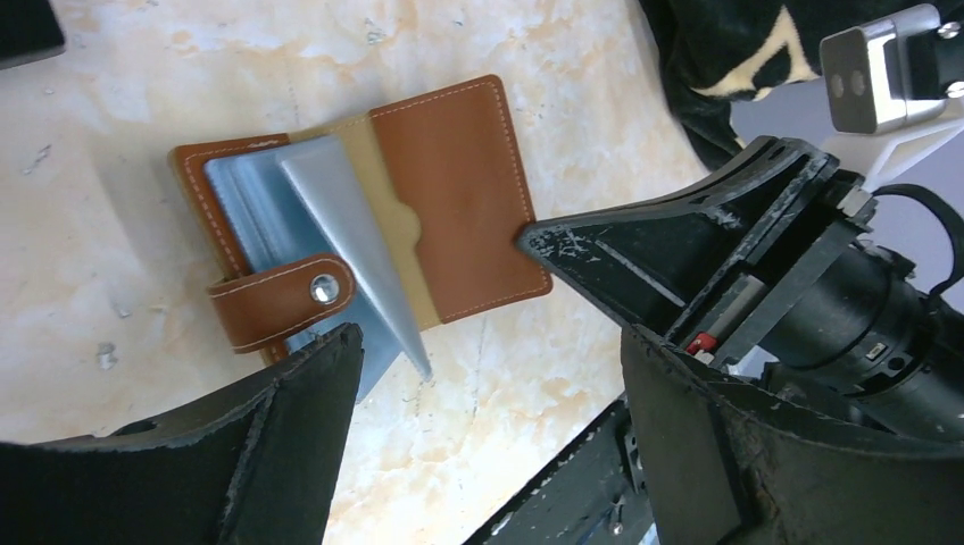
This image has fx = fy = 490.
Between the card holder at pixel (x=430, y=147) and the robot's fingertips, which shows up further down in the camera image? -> the robot's fingertips
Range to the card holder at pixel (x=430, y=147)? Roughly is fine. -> 21 cm
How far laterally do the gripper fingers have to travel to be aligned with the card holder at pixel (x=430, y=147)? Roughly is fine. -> left by 3 cm
